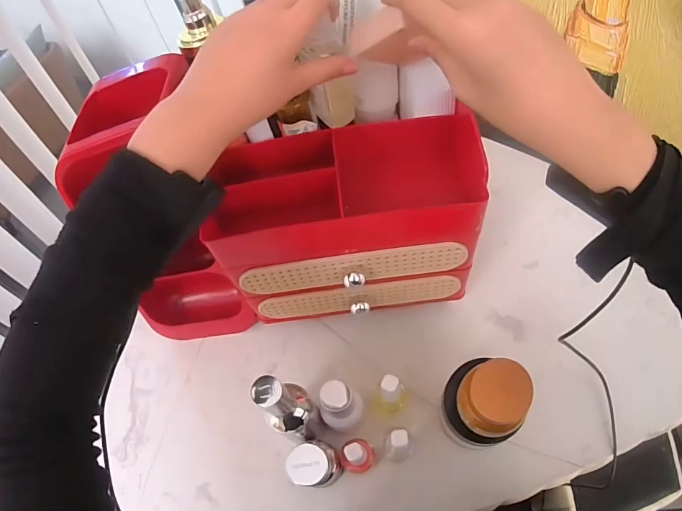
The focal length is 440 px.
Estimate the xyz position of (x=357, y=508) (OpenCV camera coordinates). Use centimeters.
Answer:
(1.7, 24.1, 37.3)

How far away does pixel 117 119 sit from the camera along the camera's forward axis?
0.329m

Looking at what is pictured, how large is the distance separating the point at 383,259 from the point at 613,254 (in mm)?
192

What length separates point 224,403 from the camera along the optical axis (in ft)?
1.450

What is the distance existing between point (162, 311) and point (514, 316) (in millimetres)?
398

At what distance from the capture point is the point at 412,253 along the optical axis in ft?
1.197

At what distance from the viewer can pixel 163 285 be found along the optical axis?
19.07 inches

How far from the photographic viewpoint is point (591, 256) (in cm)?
23.0

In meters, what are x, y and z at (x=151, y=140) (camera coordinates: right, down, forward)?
(-0.102, -0.067, 0.221)

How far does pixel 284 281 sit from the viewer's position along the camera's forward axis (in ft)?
1.244

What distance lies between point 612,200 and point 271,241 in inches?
9.86

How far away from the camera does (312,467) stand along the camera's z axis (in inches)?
12.83

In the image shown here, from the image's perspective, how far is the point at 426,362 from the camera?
1.413 ft

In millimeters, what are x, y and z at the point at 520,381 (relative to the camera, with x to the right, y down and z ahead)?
(142, 94, 315)

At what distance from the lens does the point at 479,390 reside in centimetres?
30.7
